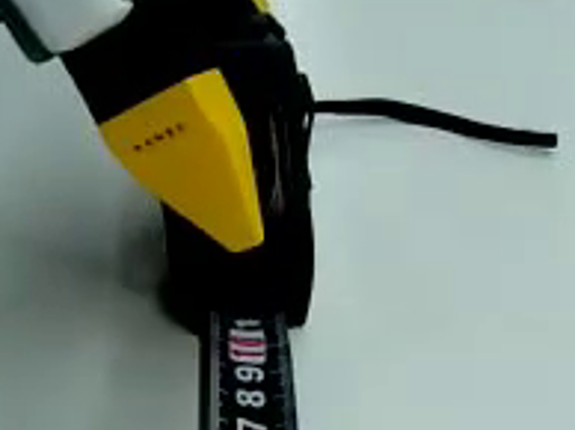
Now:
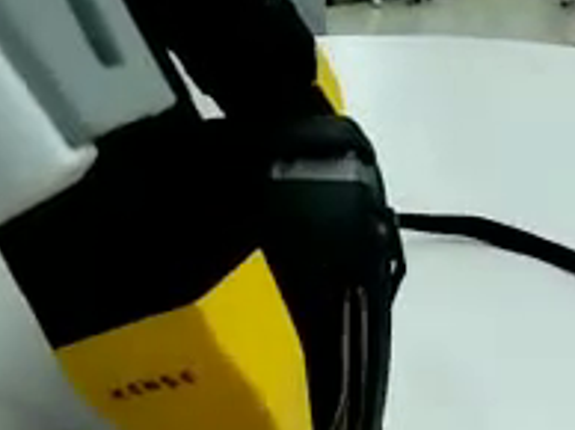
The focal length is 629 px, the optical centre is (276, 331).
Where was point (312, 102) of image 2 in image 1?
[246, 7]
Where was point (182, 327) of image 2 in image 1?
[177, 95]
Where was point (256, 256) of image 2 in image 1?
[216, 71]
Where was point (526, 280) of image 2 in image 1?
[425, 143]
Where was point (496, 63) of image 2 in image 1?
out of view
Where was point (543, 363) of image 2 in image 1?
[437, 194]
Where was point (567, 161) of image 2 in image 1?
[468, 63]
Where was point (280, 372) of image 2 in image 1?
[233, 131]
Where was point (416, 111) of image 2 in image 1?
[340, 31]
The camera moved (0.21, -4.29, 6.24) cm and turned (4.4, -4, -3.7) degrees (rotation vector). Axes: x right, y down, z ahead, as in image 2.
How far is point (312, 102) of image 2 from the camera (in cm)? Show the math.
Same point in image 1: (246, 7)
Lens distortion: too large to triangulate
Depth ≈ 15.4 cm
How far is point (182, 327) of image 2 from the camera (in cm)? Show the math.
Same point in image 1: (177, 95)
Lens distortion: too large to triangulate
Depth ≈ 7.7 cm
